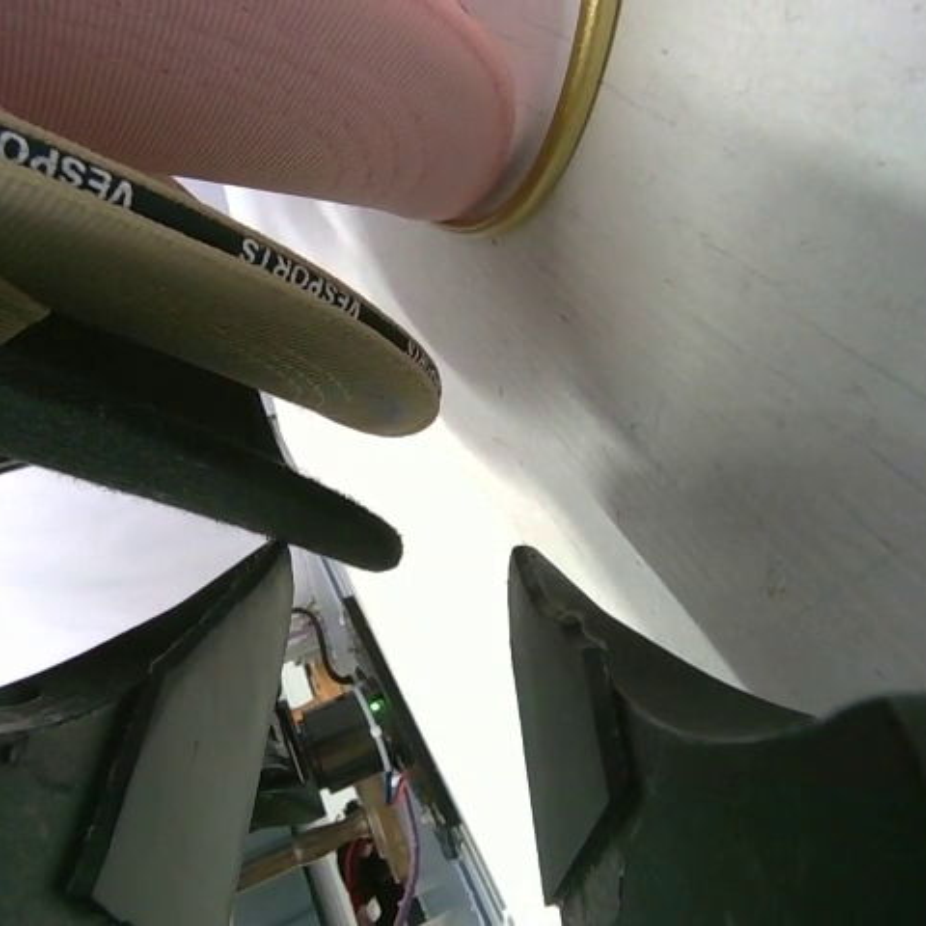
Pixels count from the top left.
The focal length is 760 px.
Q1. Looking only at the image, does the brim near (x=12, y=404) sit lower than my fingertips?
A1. No.

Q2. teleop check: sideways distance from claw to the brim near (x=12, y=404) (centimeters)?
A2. Estimate: 4.3 cm to the left.

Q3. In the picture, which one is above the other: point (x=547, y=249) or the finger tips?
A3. In the picture, point (x=547, y=249) is above the finger tips.

